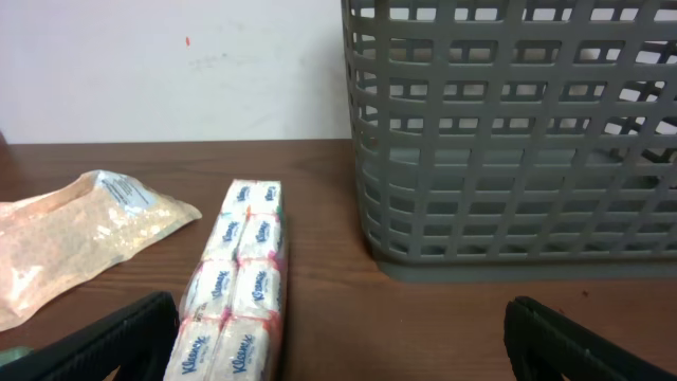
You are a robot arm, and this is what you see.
Q1. Next, the distance between point 571,77 and point 642,252. (Unit: centimetres) Return JSON.
A1. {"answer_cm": 19.7}

Q2. Checking: how far is point 597,228 from my camera right now (centimetres)? Return JSON.
A2. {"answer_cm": 28.6}

Q3. Work out how far point 341,218 is from point 316,80. (Unit: centimetres) Return JSON.
A3. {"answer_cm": 26.9}

Q4. Which has more distance from the camera: point 483,182 or point 341,218? Return JSON.
A4. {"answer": "point 341,218"}

Q5. From this vantage point, how far off is point 316,80 (centimetres)? Return JSON.
A5. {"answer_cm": 57.1}

Q6. Find the depth of point 571,77. (Unit: centimetres) Return JSON.
A6. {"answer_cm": 19.5}

Q7. From the camera, how far is point 510,141 (centimetres)? Return JSON.
A7. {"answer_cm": 22.0}

Q8. What's the straight distance from point 597,228 over to point 510,141 (centimetres)? Return JSON.
A8. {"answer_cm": 14.0}

